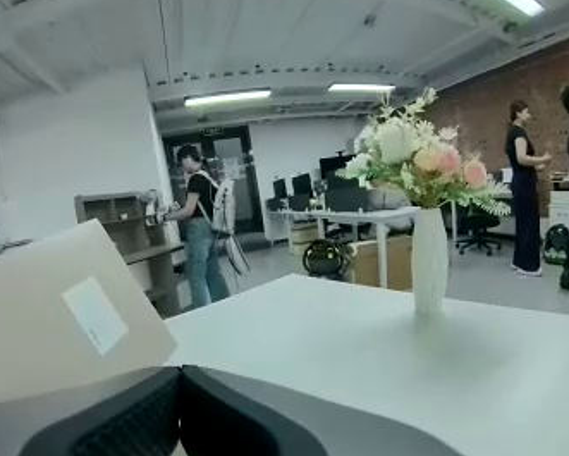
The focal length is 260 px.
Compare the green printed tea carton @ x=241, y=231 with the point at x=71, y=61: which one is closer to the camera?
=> not in view
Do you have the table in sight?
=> yep
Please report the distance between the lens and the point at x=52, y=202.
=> 2.12 m
